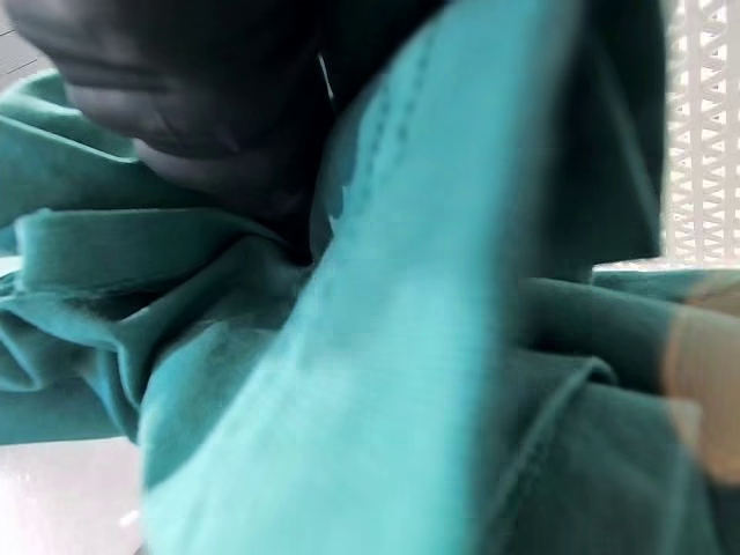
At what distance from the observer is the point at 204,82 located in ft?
0.17

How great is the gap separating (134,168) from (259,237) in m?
0.03

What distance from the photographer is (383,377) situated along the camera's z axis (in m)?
0.04

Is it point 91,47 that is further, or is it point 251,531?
point 251,531

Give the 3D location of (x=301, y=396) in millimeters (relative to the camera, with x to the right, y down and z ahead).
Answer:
(-9, 18, 65)

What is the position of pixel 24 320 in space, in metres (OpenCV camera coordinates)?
(-0.062, 0.005, 0.070)

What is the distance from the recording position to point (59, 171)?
0.07 m

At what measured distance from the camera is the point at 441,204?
0.05 meters

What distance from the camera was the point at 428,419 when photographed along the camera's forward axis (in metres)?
0.04

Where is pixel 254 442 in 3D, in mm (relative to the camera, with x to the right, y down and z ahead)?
(-19, 29, 71)

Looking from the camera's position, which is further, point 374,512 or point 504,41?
point 374,512

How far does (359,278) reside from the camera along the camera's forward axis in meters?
0.05

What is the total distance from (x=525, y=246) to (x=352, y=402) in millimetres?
46

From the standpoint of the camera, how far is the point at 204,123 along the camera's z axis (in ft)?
0.20

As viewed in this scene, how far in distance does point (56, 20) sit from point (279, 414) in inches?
2.51

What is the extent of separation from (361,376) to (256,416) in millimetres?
31

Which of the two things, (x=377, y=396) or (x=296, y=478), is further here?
(x=296, y=478)

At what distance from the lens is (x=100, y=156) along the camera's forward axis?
68 millimetres

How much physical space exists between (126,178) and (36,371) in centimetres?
4.0

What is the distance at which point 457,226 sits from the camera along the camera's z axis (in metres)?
0.04

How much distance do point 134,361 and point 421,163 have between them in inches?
2.34
